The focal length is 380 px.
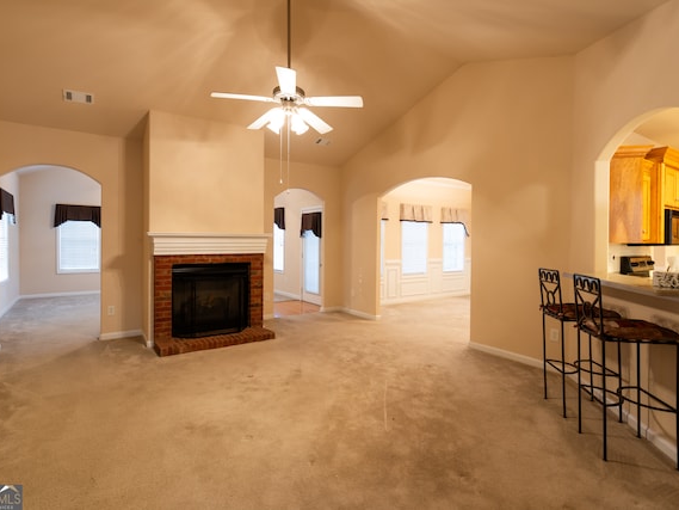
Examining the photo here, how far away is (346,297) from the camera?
6956 mm

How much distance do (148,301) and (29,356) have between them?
1.37m

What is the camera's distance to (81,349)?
4.54m

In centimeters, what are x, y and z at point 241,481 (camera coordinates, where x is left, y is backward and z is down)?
(55, -210, 126)

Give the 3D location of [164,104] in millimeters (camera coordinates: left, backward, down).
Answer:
(2064, -4400, -1766)

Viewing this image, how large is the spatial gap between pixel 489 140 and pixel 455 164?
1.67 ft

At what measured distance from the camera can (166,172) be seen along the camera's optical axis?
4.56m

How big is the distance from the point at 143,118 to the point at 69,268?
615 cm

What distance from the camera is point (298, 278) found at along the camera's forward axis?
854 centimetres

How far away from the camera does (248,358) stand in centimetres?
425

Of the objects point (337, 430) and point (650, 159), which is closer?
point (337, 430)

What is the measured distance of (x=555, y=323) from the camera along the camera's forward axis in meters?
4.03

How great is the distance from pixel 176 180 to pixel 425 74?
335cm

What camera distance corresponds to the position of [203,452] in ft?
7.82

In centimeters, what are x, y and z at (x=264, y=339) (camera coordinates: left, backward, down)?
(100, -498, 112)

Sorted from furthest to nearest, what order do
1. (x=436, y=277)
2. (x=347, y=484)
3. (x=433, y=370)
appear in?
(x=436, y=277), (x=433, y=370), (x=347, y=484)

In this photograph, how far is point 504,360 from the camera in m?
4.34

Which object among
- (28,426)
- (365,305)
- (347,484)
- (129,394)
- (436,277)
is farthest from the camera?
(436,277)

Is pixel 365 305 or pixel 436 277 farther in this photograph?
pixel 436 277

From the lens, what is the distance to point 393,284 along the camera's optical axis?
809 centimetres

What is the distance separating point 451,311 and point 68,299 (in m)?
8.22

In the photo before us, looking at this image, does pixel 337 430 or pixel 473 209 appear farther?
pixel 473 209

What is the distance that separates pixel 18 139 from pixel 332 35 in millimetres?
3844
